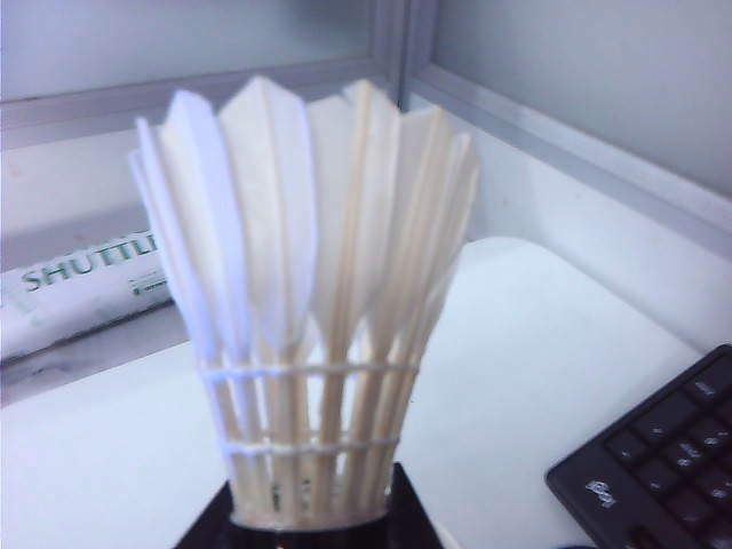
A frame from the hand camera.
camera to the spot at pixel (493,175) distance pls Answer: It's roughly 523 mm from the lens.
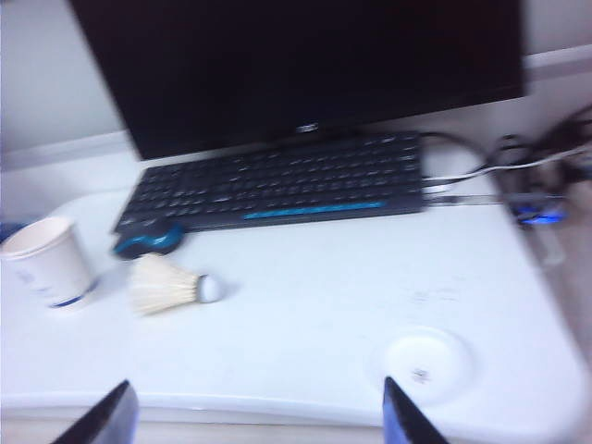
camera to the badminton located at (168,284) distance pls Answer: It's roughly 416 mm from the lens.
